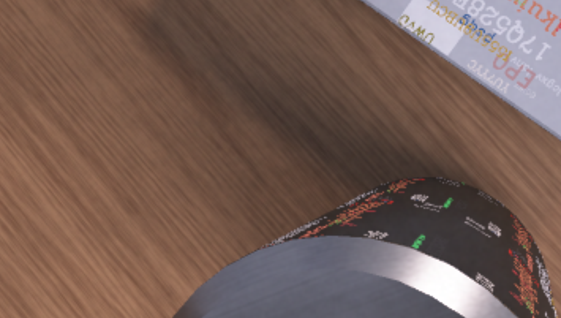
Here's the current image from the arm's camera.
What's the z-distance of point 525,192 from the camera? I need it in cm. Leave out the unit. 22.3
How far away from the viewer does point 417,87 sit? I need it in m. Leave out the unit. 0.229
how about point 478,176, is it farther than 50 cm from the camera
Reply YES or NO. NO
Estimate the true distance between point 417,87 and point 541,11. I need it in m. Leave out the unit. 0.044
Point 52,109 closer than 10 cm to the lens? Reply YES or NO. NO
